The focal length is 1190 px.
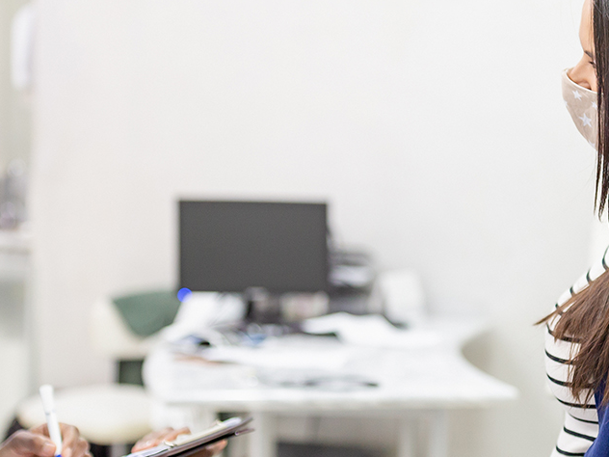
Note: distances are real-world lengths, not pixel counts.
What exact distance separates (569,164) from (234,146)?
3.59ft

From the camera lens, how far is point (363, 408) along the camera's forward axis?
2565 millimetres

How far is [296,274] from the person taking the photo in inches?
134

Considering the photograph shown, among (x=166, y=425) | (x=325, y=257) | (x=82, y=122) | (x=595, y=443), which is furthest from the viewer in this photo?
(x=82, y=122)

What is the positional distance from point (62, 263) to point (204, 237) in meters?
0.91

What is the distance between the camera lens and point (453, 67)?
3693 mm

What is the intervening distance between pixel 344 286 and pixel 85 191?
3.58 feet

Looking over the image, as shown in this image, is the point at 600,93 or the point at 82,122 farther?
the point at 82,122

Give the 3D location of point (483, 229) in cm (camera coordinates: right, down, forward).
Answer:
(56, 0, 368)

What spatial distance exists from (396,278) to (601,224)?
0.64m

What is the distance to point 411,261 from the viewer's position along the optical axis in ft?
12.3

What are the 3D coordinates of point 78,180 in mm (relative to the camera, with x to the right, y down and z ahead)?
(-772, -163, 4103)

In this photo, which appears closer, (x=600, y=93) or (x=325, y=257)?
(x=600, y=93)

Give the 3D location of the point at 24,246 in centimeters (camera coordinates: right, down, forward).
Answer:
(-98, 6, 422)

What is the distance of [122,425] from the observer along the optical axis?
11.0 ft

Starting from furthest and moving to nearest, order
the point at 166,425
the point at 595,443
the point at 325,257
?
the point at 325,257, the point at 166,425, the point at 595,443

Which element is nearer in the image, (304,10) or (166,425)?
(166,425)

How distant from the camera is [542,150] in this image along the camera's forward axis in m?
3.61

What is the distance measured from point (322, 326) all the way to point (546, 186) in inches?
33.8

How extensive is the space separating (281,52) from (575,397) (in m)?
2.70

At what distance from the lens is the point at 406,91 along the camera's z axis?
12.3ft

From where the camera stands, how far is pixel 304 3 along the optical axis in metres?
3.84

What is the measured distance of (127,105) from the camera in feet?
13.2
